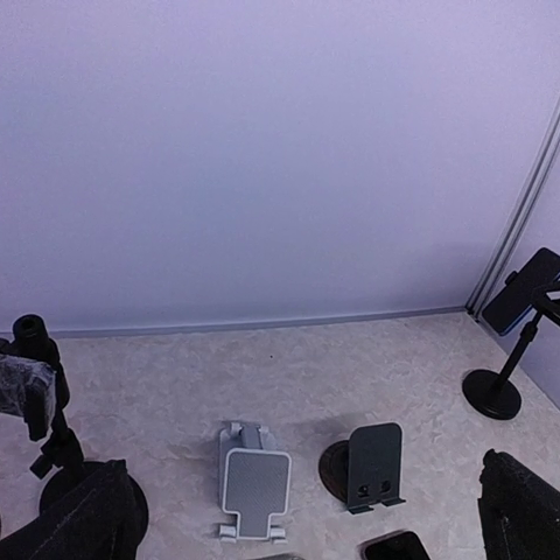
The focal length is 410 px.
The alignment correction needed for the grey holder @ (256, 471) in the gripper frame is 4.5 centimeters to the left and 24.3 centimeters down.
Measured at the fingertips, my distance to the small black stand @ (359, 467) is 35.9 centimeters.
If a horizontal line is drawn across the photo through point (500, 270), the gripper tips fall below it.
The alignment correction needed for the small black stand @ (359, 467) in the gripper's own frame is 6.3 centimeters to the right and 27.7 centimeters down.
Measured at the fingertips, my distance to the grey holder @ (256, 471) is 31.1 centimeters.
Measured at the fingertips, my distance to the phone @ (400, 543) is 38.1 centimeters.
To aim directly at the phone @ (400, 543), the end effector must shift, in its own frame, down.
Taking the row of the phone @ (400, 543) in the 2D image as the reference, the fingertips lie above it.
